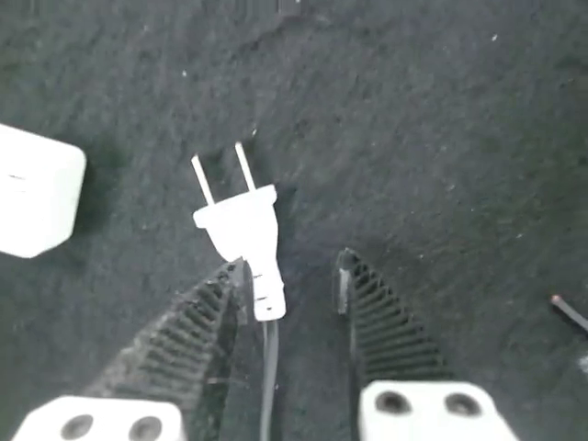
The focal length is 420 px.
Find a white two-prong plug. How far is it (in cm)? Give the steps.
Location: (240, 222)
Opposite edges: (209, 235), (278, 229)
Span in the image = √((278 - 209)² + (235 - 229)²) = 69 px
Actual span ≈ 2.1 cm
Depth = focal length · actual span / span in the image = 420 · 2.1 / 69 = 12.8 cm
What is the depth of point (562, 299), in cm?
13.8
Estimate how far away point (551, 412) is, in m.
0.148
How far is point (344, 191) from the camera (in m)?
0.128
